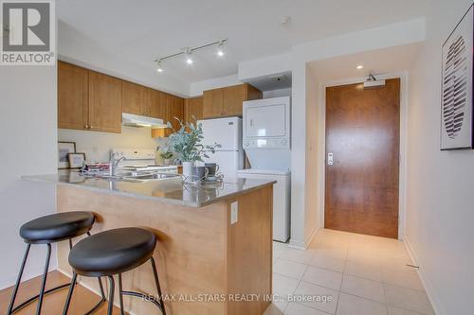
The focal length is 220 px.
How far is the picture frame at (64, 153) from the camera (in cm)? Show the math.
Opposite edges: (66, 140), (66, 168)
Real size ≈ 36.7 cm
Size in pixels = 168 - 140 = 28 px
Distance = focal length * real size / size in pixels = 220 * 36.7 / 28 = 288.4 cm
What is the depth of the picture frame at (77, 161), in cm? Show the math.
Opposite edges: (67, 160), (85, 160)
Real size ≈ 24.0 cm
Size in pixels = 85 - 67 = 18 px
Distance = focal length * real size / size in pixels = 220 * 24.0 / 18 = 293.3 cm
